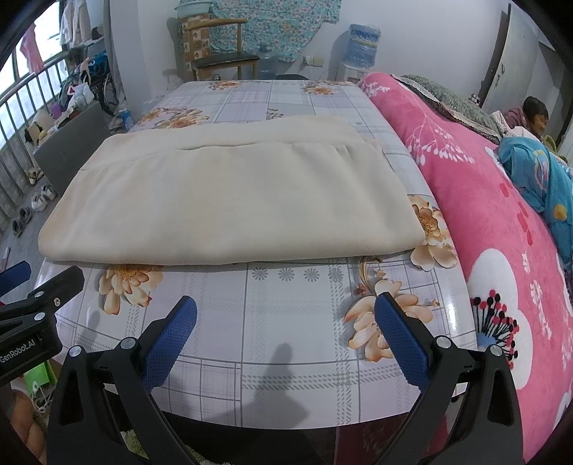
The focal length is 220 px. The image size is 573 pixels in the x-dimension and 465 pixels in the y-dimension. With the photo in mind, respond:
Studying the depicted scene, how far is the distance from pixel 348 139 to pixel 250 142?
0.465ft

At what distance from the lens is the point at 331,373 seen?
0.513ft

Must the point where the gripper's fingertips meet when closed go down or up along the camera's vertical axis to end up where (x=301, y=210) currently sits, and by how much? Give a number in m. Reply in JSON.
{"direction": "up", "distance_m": 0.062}

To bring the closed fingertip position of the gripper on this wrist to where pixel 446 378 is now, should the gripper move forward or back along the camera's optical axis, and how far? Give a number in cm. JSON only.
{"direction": "back", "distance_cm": 8.5}

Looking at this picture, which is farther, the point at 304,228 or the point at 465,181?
the point at 465,181

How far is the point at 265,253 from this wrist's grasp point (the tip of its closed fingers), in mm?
74

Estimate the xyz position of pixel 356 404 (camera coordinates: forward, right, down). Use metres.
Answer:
(0.139, 0.062, 0.143)

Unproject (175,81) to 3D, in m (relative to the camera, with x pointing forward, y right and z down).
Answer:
(1.409, -0.957, -1.363)

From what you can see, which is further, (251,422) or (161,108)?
(161,108)

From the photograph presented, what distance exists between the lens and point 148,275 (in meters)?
0.195

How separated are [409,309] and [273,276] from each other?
0.458ft

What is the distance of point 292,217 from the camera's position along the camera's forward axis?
211 millimetres

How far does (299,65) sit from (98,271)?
2.033 m

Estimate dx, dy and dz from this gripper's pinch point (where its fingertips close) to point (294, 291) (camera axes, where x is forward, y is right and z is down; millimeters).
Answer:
(69, 8, 14)

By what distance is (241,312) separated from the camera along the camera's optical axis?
18.4 centimetres

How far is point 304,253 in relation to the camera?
20.3 cm

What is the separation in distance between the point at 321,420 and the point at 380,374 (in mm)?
66

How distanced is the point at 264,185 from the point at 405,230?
15.9 cm

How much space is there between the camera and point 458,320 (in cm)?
16.6

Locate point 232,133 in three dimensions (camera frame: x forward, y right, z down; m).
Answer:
(0.277, -0.072, -0.143)

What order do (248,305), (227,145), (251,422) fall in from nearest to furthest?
(251,422)
(248,305)
(227,145)

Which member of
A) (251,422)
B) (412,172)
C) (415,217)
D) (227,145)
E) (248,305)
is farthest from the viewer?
(412,172)

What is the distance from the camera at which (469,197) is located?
0.250 meters

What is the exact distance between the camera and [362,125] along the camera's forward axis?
0.381 meters

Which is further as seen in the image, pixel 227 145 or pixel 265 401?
pixel 227 145

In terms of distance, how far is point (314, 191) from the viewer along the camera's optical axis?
23.1 centimetres

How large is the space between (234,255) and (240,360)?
9.3cm
